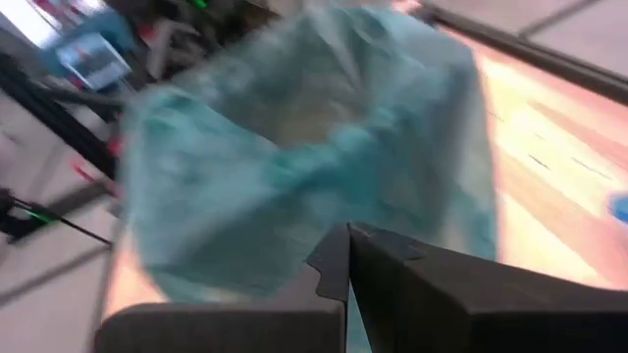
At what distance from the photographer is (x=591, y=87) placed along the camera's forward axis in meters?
0.41

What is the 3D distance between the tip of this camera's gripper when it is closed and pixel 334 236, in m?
0.02

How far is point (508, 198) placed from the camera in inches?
13.80

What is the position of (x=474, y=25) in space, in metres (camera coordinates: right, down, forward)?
(0.294, -0.280, 0.577)

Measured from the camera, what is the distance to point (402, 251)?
0.07 m

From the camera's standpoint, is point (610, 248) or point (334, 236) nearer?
point (334, 236)

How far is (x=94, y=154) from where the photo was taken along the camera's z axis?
60.7cm

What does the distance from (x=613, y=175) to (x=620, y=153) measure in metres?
0.03

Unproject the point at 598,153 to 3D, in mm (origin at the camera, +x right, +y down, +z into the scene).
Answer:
(315, -28, 349)

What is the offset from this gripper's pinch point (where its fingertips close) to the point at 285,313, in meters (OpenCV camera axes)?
(-0.014, -0.003, -0.073)

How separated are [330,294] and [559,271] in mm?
322

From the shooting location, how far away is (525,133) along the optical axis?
39.9 centimetres

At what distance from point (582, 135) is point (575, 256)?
0.16 m

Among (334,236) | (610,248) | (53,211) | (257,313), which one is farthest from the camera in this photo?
(53,211)

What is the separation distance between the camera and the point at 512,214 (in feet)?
1.11

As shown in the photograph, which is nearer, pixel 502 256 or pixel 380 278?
pixel 380 278

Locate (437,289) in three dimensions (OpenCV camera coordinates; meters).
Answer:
(0.019, 0.017, 0.049)

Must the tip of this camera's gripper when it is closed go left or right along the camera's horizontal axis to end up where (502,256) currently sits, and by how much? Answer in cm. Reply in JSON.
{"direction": "right", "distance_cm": 17.7}

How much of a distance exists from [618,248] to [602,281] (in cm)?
3.8

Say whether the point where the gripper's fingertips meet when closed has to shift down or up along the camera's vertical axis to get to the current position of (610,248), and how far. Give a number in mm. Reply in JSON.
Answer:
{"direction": "down", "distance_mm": 45}

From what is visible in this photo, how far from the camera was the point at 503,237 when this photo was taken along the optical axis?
0.32 m

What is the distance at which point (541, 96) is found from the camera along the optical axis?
43.0 cm

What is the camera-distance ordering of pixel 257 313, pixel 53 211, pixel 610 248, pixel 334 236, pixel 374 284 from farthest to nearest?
pixel 53 211
pixel 610 248
pixel 334 236
pixel 374 284
pixel 257 313

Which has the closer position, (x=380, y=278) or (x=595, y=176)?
(x=380, y=278)

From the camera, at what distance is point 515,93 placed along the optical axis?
0.45 meters

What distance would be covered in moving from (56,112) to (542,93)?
0.77m

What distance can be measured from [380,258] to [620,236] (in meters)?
0.34
